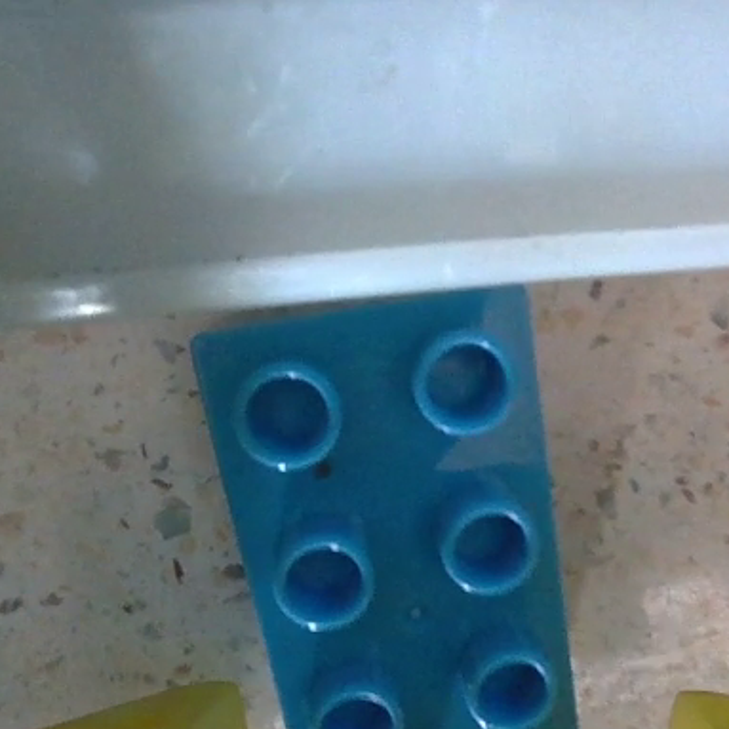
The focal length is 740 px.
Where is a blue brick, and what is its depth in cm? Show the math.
Pixel: (408, 610)
Opposite edges: (258, 613), (561, 566)
Size in the image = √((561 − 258)² + (613 − 566)²) = 307 px
True size ≈ 3.1 cm
Depth = focal length × true size ÷ size in the image = 740 × 3.1 ÷ 307 = 7.5 cm
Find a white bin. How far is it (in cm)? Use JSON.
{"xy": [408, 153], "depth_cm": 8.2}
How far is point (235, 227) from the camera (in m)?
0.082
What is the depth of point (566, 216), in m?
0.087
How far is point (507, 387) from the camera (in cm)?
6.7
